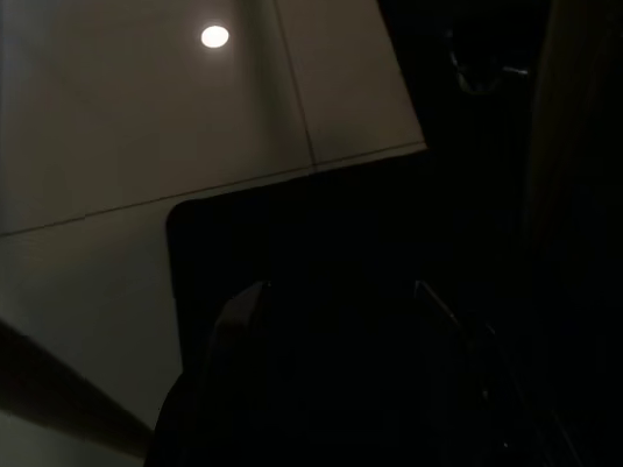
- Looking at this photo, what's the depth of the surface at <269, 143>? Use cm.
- roughly 86.8 centimetres
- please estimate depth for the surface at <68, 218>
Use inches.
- roughly 33.6 inches
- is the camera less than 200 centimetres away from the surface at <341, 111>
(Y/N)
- Y
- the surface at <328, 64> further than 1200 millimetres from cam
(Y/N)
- N
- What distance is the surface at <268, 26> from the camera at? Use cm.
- roughly 95.6 centimetres
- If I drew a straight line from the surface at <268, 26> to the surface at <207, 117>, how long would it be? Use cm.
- roughly 22.9 centimetres
